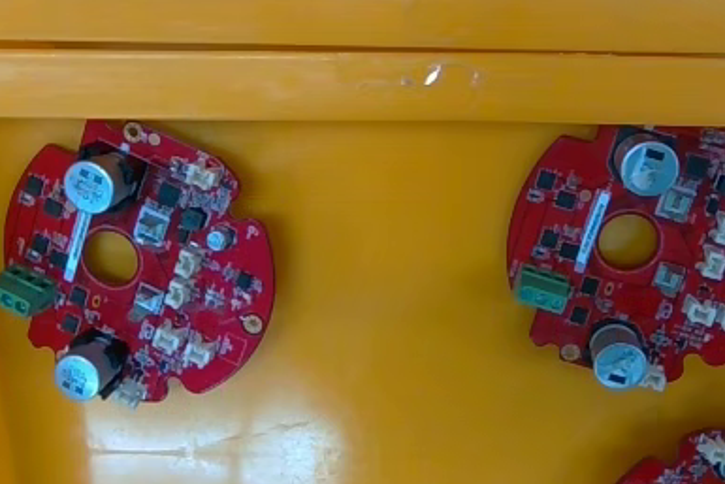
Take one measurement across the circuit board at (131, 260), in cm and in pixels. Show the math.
Real span ≈ 9.2 cm
Edges: (12, 201), (266, 328)
Apparent span = √((266 − 12)² + (328 − 201)²) = 284 px
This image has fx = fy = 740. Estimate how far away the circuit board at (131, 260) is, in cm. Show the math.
Depth = focal length × real span / apparent span = 740 × 9.2 / 284 = 24.0 cm
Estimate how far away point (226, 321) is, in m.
0.235
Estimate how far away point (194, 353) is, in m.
0.237
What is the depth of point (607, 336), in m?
0.236
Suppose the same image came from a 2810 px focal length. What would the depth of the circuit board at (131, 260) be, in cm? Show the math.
Depth = focal length × real span / apparent span = 2810 × 9.2 / 284 = 91.0 cm
